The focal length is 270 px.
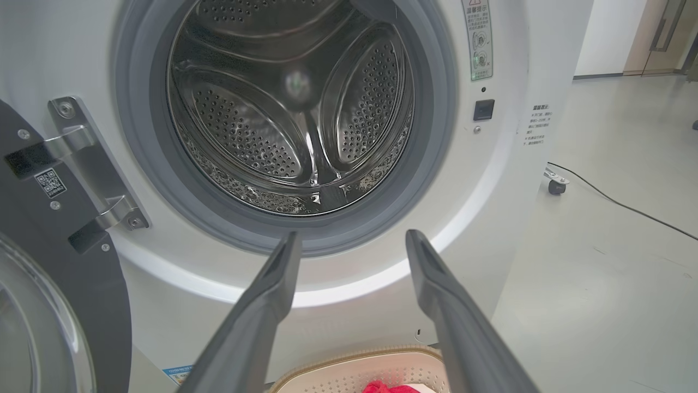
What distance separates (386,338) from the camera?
1.503ft

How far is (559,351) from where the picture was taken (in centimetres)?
58.5

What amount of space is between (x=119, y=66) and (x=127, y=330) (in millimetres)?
240

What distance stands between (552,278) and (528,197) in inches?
24.87

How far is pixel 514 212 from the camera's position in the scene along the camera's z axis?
0.336 metres

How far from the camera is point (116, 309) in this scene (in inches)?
9.51

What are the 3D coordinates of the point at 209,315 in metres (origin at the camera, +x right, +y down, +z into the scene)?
(-0.186, 0.141, 0.350)

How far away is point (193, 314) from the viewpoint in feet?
1.129

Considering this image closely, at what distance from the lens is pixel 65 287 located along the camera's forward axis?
0.200m

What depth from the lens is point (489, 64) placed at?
0.243m

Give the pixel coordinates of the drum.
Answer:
(294, 125)

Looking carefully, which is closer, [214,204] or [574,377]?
[214,204]

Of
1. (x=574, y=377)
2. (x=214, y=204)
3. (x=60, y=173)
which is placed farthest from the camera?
(x=574, y=377)

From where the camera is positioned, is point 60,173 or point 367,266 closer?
point 60,173

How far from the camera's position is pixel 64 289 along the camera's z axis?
0.651 ft

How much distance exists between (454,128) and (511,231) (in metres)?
0.177

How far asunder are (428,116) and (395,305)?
27.5 centimetres

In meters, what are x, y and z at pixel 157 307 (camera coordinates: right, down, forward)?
(-0.241, 0.123, 0.328)
